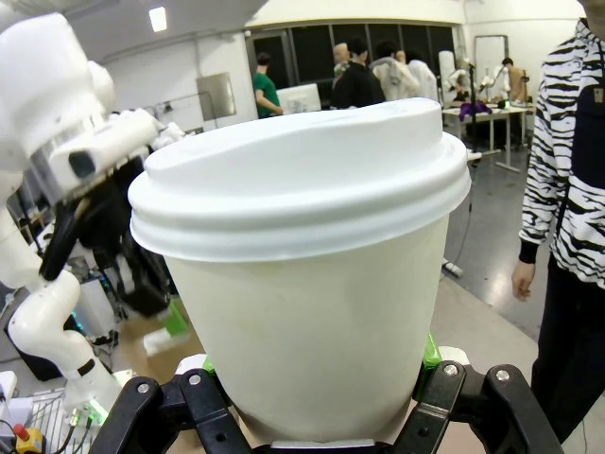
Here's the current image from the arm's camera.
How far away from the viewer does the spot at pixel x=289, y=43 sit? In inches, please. 220.8in
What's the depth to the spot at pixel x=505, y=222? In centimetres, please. 285.6cm
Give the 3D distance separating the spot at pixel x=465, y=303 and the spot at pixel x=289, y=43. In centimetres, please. 546.2cm
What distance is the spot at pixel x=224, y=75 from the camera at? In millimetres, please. 5551mm
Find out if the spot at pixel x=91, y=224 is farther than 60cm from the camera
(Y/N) N
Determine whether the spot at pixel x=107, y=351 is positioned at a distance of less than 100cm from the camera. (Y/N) N
